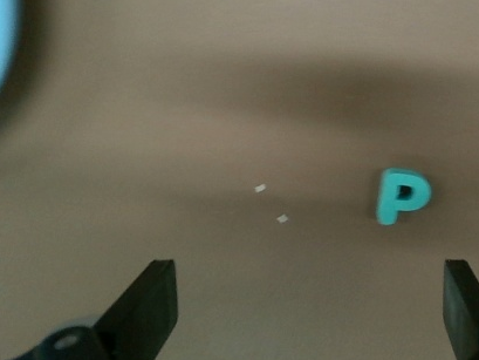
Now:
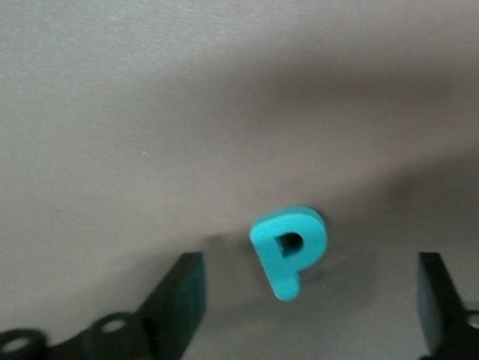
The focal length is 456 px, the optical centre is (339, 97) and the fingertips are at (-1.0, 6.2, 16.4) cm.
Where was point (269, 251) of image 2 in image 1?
[389, 191]
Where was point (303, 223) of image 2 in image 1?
[419, 183]
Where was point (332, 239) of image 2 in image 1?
[429, 201]
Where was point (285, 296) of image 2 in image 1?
[384, 221]
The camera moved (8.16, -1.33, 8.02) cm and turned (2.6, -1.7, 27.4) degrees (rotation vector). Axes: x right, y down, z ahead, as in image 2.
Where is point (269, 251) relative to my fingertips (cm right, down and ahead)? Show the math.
Same point in image 1: (389, 191)
Lens distortion: small
Without the rotation = (389, 191) rotated by (-2.6, 1.7, -27.4) degrees = (446, 175)
Parallax in x = 446 - 269 = 177 px
Pixels from centre = 446 - 339 = 107 px
Depth = (focal length × move right - pixels from centre × move ahead) / parallax = (456 × 8.16 - 107 × 8.02) / 177 = (3720.96 - 858.14) / 177 = 2862.82 / 177 = 16.2 cm
Right of the camera = (x - centre x) × depth / focal length = (269 - 339) × 16.2 / 456 = -2.5 cm
Down from the camera = (y - centre y) × depth / focal length = (251 - 97) × 16.2 / 456 = 5.5 cm
From the fingertips = (right, down, depth) - fingertips = (-2.5, 5.5, 16.2) - (-1.0, 6.2, 16.4) = (-1.5, -0.7, -0.2) cm
Is that point where the fingertips would close? yes
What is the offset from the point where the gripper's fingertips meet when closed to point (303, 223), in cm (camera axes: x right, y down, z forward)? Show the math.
Same point in image 1: (419, 183)
Lens distortion: small
Without the rotation = (419, 183) rotated by (-2.6, 1.7, -27.4) degrees = (469, 154)
Parallax in x = 469 - 303 = 166 px
Pixels from centre = 469 - 339 = 130 px
Depth = (focal length × move right - pixels from centre × move ahead) / parallax = (456 × 8.16 - 130 × 8.02) / 166 = (3720.96 - 1042.6) / 166 = 2678.36 / 166 = 16.1 cm
Right of the camera = (x - centre x) × depth / focal length = (303 - 339) × 16.1 / 456 = -1.3 cm
Down from the camera = (y - centre y) × depth / focal length = (223 - 97) × 16.1 / 456 = 4.4 cm
From the fingertips = (right, down, depth) - fingertips = (-1.3, 4.4, 16.1) - (-1.0, 6.2, 16.4) = (-0.3, -1.8, -0.3) cm
Is that point where the fingertips would close? maybe
